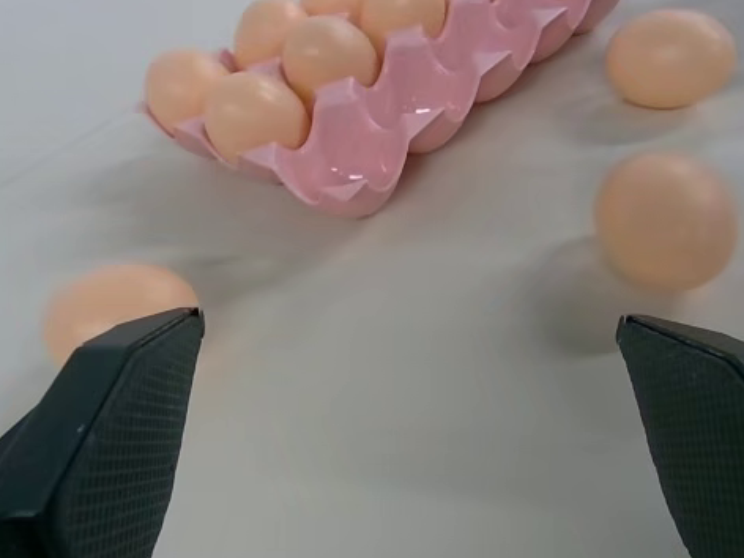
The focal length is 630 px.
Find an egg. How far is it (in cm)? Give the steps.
Position in the image: (672, 60)
Edge pixels: (672, 11), (672, 107)
Apparent span = 107 - 11 = 96 px
Real span ≈ 3.6 cm
Distance from the camera = focal length · real span / apparent span = 630 · 3.6 / 96 = 23.6 cm
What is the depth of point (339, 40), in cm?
24.4
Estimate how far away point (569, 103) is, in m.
0.284
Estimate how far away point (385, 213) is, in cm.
25.2
